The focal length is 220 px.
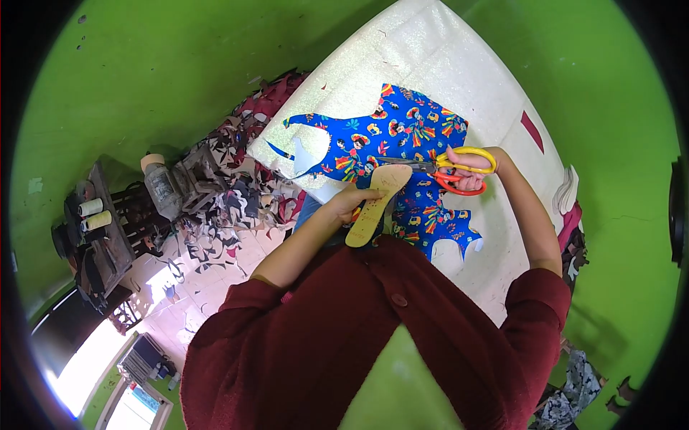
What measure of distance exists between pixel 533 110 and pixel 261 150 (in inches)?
28.39

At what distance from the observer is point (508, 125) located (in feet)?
1.405

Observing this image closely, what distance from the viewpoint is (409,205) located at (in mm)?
429

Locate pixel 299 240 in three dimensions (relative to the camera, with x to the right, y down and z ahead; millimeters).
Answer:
(-83, 47, 354)

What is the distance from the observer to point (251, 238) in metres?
1.171

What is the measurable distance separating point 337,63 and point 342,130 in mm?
142

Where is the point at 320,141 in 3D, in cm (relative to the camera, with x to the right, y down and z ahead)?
(-5.6, -13.7, 40.6)

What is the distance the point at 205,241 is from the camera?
1147mm

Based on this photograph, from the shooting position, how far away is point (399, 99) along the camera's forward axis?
394 millimetres

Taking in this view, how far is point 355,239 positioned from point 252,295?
177mm

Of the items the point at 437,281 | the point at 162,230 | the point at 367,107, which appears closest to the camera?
the point at 437,281

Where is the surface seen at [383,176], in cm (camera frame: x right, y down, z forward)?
(6.1, -6.6, 39.7)

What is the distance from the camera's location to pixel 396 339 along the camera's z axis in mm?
172

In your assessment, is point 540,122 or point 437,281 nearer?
point 437,281

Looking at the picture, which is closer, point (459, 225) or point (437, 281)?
point (437, 281)

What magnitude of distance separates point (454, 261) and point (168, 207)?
95.2cm

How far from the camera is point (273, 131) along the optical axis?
384 millimetres

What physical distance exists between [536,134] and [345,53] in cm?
55.6

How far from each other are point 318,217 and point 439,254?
30.3 centimetres

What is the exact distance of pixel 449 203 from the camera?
1.533ft

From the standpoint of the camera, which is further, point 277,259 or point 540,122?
point 540,122

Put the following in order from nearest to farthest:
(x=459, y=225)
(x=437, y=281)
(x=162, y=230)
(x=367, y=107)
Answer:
1. (x=437, y=281)
2. (x=367, y=107)
3. (x=459, y=225)
4. (x=162, y=230)

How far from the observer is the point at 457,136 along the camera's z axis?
42.4 centimetres
